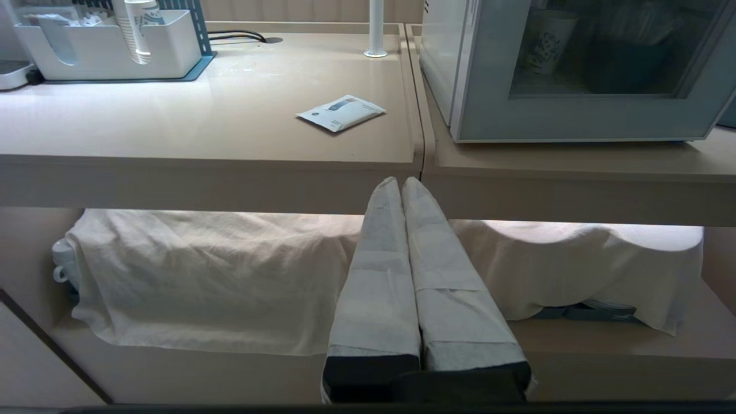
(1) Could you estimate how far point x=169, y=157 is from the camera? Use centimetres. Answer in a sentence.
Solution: The range from the camera to point x=169, y=157 is 53.5 centimetres.
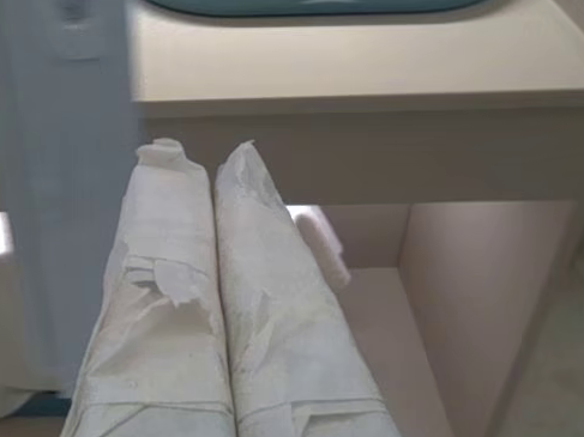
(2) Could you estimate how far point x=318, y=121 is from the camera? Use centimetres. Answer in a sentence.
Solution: The range from the camera to point x=318, y=121 is 57.8 centimetres.
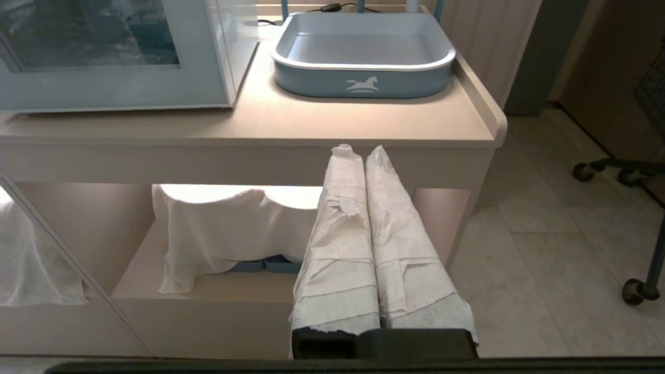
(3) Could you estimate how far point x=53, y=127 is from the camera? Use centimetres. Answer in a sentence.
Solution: The range from the camera to point x=53, y=127 is 53.7 centimetres.
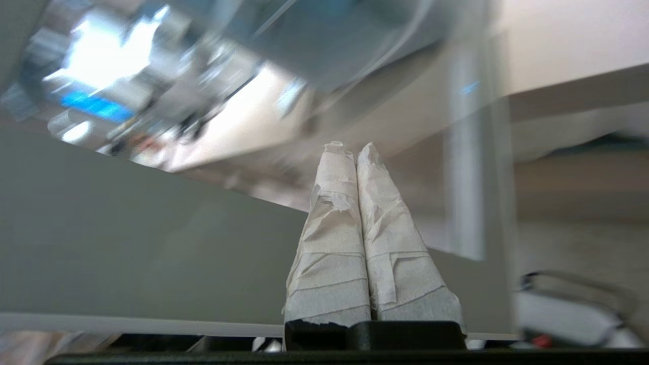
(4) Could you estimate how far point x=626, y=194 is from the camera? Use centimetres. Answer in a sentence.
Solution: The range from the camera to point x=626, y=194 is 70.2 centimetres.
